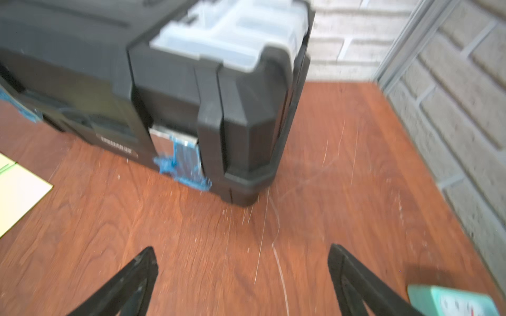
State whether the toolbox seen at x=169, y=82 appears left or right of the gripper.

left

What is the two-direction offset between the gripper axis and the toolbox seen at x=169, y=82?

5.6 cm left / 7.4 cm up.

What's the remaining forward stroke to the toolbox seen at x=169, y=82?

7.5 cm forward.

